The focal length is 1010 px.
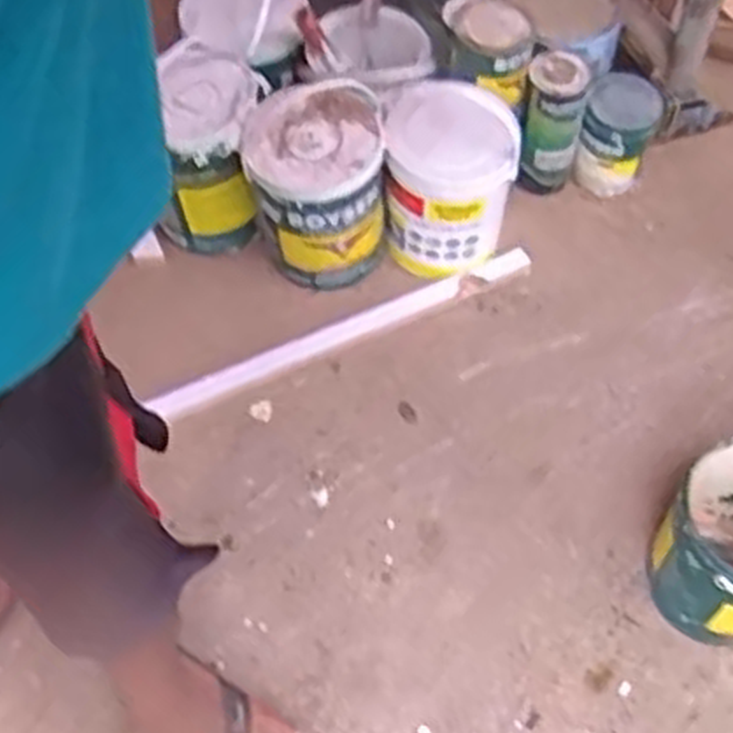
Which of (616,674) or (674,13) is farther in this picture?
(674,13)

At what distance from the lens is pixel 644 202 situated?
1489 millimetres

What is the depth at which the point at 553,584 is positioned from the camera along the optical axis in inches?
46.83

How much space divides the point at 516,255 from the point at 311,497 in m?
0.461

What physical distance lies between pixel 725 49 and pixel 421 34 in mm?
541

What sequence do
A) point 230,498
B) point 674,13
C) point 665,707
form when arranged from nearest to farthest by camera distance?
point 665,707
point 230,498
point 674,13

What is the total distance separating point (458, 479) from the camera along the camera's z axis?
1.283 m

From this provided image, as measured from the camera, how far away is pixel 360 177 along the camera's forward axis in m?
1.268

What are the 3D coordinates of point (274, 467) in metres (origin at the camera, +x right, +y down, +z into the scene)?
(-0.117, 0.128, 1.282)

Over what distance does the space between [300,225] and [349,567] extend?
43.7 cm

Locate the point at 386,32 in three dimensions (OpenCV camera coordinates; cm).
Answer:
(2.9, -47.0, 144.0)

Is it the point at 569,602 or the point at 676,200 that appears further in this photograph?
the point at 676,200

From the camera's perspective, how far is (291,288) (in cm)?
145.2

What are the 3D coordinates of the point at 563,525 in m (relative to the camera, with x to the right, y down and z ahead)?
(0.245, 0.197, 1.236)

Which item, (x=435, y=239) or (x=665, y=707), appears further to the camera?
(x=435, y=239)

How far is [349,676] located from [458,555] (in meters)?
0.195

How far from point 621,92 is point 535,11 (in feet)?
0.551

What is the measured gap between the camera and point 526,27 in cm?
134.7

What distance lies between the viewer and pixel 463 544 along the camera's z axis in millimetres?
1227

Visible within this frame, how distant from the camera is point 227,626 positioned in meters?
1.168

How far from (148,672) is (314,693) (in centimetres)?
18.6

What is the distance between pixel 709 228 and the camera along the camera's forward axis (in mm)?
1470

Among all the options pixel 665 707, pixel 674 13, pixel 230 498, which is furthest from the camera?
pixel 674 13
